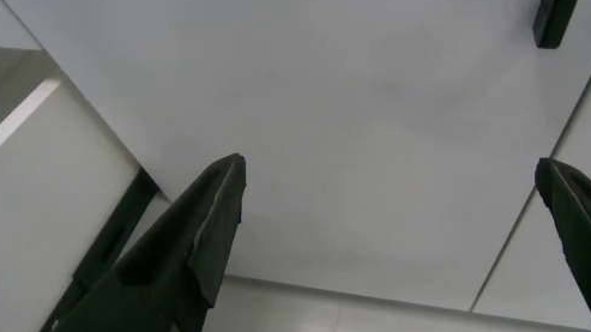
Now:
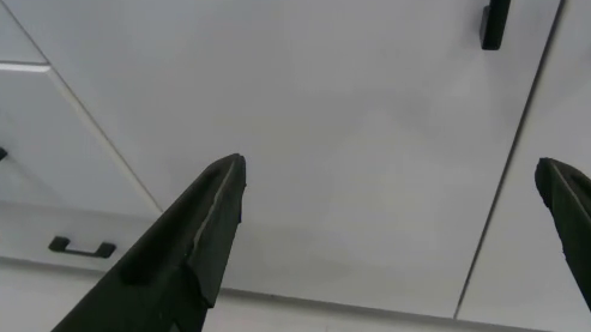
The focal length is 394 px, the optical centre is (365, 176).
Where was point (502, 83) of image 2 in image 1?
[553, 80]
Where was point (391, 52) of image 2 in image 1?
[430, 42]
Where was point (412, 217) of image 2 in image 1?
[436, 213]
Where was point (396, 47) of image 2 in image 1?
[436, 37]
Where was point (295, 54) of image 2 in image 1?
[321, 42]
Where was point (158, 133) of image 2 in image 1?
[167, 120]
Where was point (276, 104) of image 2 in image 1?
[296, 95]
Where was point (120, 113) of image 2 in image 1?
[125, 98]
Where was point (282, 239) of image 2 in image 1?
[295, 229]
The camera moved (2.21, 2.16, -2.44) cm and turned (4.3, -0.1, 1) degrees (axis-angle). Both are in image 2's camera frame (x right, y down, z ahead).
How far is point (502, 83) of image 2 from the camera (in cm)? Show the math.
Same point in image 1: (553, 80)
Lens distortion: small
Without the rotation = (553, 80) rotated by (-4.3, 0.1, -1) degrees = (549, 108)
Parallax in x = 549 - 502 = 47 px
Pixels from centre = 549 - 365 = 184 px
Depth = (focal length * move right - pixels from centre * move ahead) / parallax = (394 * 2.21 - 184 * (-2.44)) / 47 = (870.74 - (-448.96)) / 47 = 1319.7 / 47 = 28.1 cm
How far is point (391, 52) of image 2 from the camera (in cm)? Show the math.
Same point in image 1: (430, 42)
Lens distortion: small
Without the rotation = (430, 42) rotated by (-4.3, 0.1, -1) degrees = (427, 73)
Parallax in x = 427 - 391 = 36 px
Pixels from centre = 427 - 365 = 62 px
Depth = (focal length * move right - pixels from centre * move ahead) / parallax = (394 * 2.21 - 62 * (-2.44)) / 36 = (870.74 - (-151.28)) / 36 = 1022.02 / 36 = 28.4 cm
